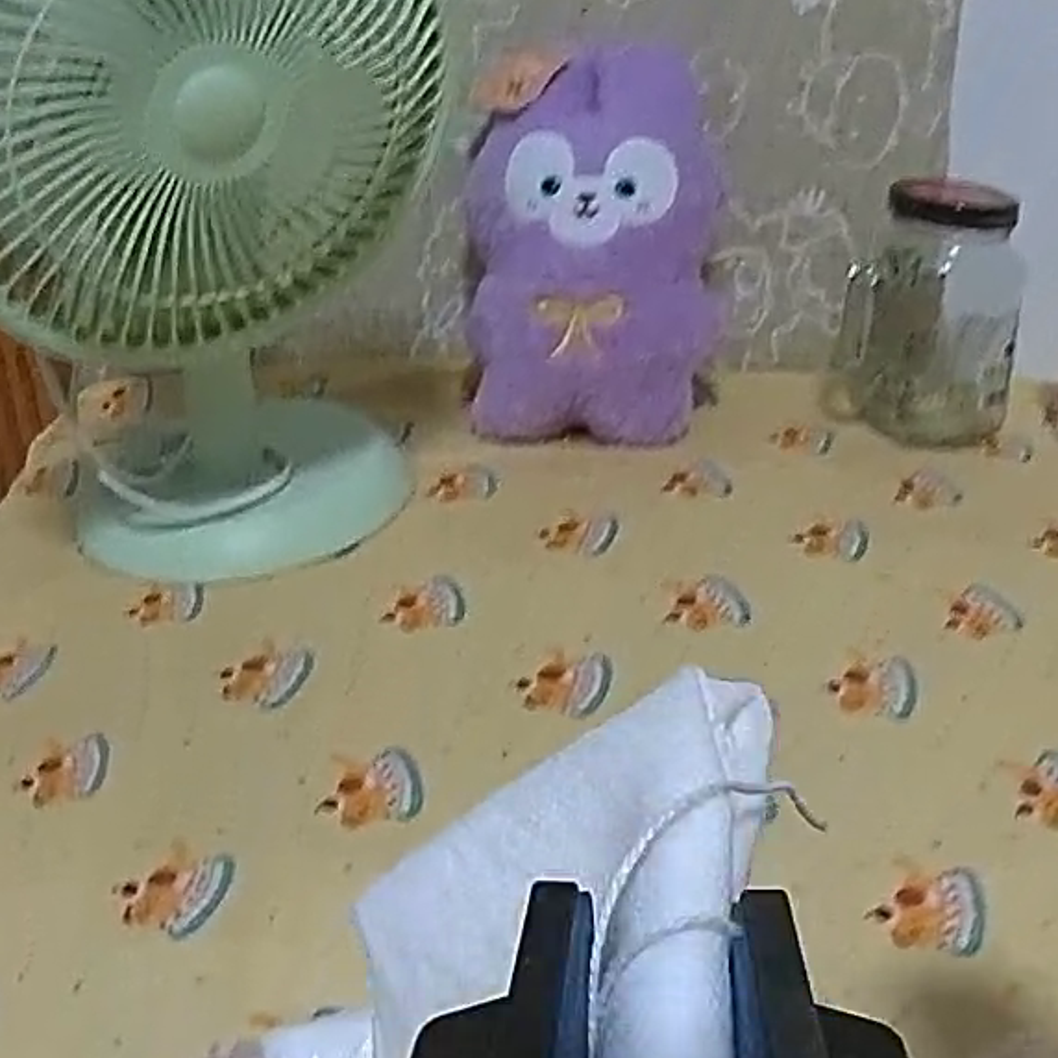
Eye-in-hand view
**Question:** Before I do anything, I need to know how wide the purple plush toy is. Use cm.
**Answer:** 12.6

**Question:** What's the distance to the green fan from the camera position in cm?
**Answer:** 33.5

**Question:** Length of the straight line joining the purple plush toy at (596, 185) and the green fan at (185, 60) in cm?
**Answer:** 26.7

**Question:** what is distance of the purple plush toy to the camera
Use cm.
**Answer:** 56.4

